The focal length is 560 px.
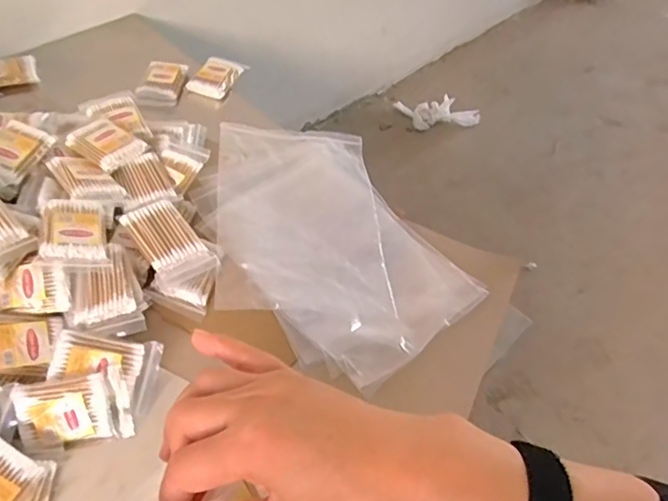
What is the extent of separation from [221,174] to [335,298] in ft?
0.705

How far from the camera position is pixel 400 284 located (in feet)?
2.053

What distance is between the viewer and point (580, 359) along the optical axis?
46.33 inches

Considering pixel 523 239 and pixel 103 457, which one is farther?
pixel 523 239

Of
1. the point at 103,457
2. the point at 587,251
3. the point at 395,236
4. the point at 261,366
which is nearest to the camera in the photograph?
the point at 261,366

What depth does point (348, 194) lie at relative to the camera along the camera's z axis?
0.701 m

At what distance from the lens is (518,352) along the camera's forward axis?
116.1 cm

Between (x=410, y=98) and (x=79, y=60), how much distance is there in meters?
1.112

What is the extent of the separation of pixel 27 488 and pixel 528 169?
4.763 ft

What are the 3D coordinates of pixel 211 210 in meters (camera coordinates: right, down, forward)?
(-0.146, -0.048, 0.666)

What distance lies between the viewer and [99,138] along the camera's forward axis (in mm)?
642

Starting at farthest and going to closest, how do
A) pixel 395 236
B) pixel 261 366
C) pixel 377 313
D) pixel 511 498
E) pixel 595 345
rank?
pixel 595 345
pixel 395 236
pixel 377 313
pixel 261 366
pixel 511 498

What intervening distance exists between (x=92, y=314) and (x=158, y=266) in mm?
77

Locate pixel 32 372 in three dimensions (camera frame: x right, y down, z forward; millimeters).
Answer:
(-263, 107, 487)

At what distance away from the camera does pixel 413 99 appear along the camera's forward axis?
1750 millimetres

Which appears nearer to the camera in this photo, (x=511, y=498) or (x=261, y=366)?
(x=511, y=498)

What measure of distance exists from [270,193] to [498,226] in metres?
0.863

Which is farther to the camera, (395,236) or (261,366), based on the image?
(395,236)

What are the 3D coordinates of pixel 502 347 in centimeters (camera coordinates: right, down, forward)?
(17.3, 10.0, 57.5)

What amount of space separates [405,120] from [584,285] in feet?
2.229

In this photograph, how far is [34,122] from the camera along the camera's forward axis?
0.717 m

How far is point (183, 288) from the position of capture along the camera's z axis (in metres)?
0.582

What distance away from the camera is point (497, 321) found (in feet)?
1.951
